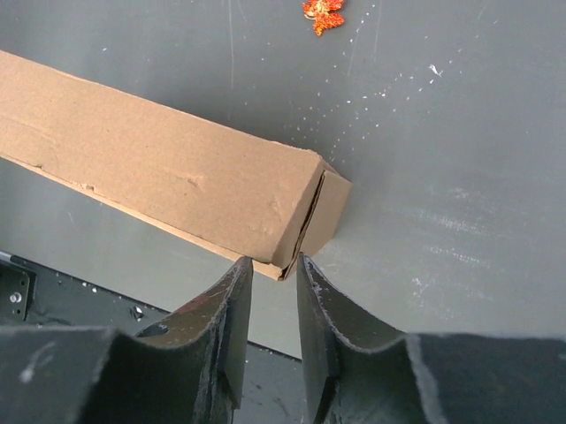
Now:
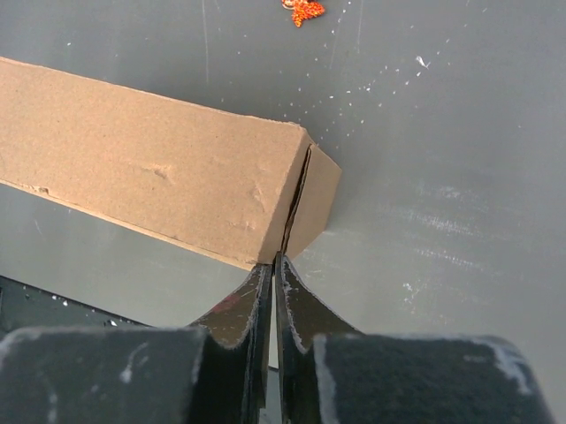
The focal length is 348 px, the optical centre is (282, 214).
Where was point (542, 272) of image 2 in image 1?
[546, 270]
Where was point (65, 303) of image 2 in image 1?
[94, 290]
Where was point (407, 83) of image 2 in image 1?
[420, 90]
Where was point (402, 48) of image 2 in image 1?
[417, 56]
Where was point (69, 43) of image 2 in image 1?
[105, 49]
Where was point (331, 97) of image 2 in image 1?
[348, 102]
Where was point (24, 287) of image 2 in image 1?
[57, 274]
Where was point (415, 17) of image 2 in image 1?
[429, 28]
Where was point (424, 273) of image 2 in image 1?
[432, 269]
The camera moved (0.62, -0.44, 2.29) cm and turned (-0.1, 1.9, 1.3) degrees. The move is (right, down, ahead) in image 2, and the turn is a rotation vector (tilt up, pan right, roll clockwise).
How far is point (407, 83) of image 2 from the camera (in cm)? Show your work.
Match in image 1: (420, 90)
Lens distortion: small
Without the rotation = (420, 90) rotated by (0.1, -1.9, -1.3) degrees = (404, 88)
Shift in y = 88 - 83 = 5 px, too small to triangulate
Estimated depth ≈ 30.1 cm
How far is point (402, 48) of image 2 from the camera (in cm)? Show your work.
Match in image 1: (417, 56)
Lens distortion: small
Without the rotation = (417, 56) rotated by (0.1, -1.9, -1.3) degrees = (400, 54)
Shift in y = 54 - 48 = 6 px, too small to triangulate
Estimated depth ≈ 30.0 cm
